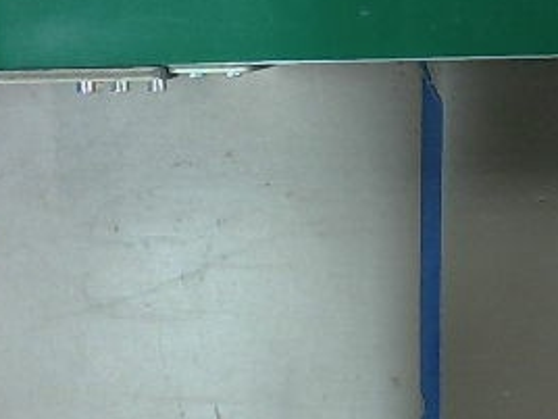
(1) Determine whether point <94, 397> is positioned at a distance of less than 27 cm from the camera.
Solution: No.
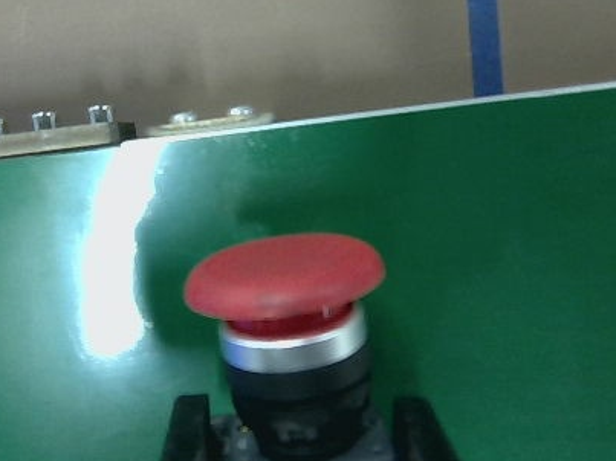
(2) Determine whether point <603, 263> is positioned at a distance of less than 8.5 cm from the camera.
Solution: No.
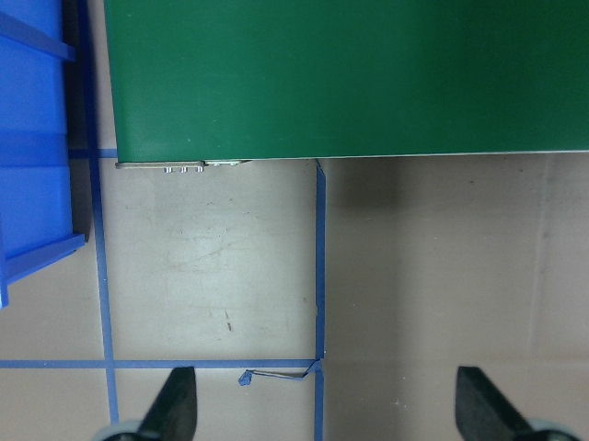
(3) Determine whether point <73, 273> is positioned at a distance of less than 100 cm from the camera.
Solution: Yes.
